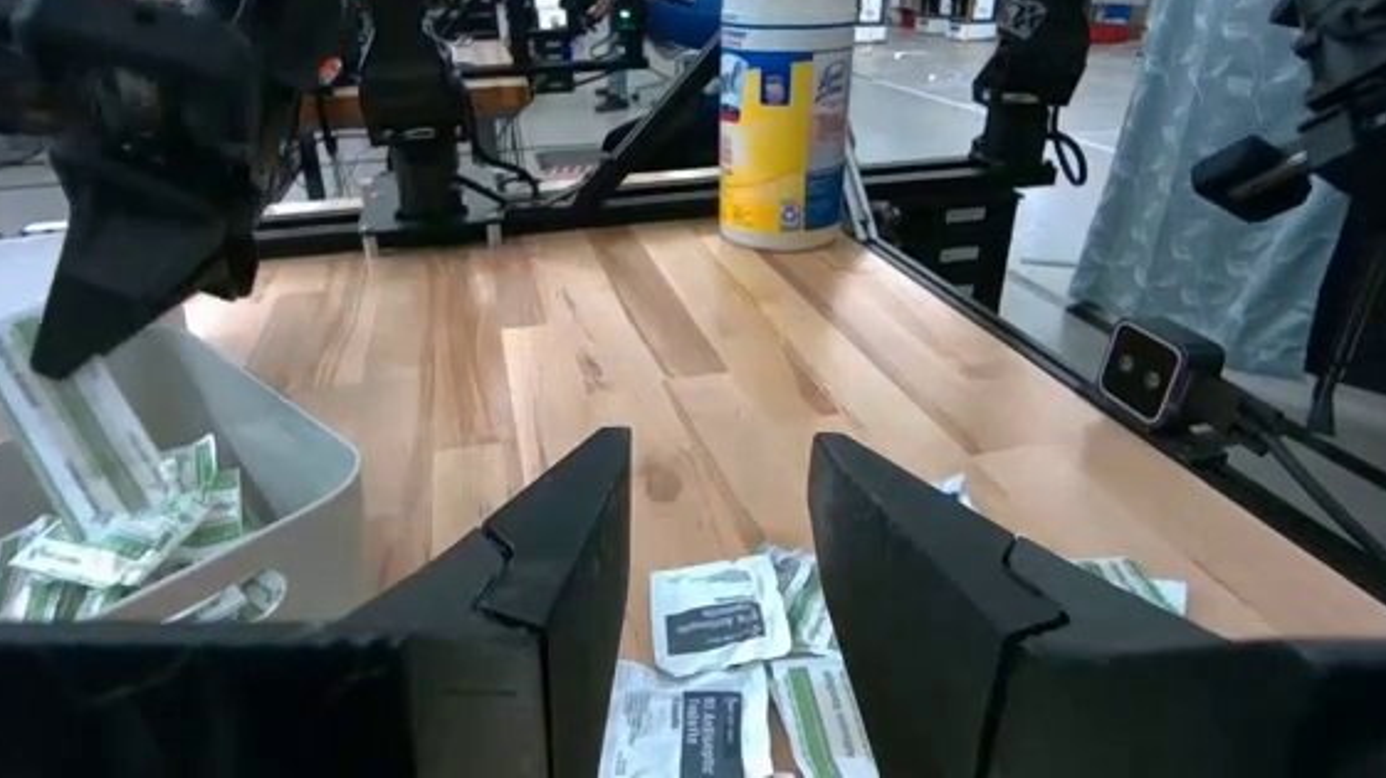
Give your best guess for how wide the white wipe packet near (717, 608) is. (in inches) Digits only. 1.9
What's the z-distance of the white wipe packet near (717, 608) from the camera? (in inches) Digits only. 11.7
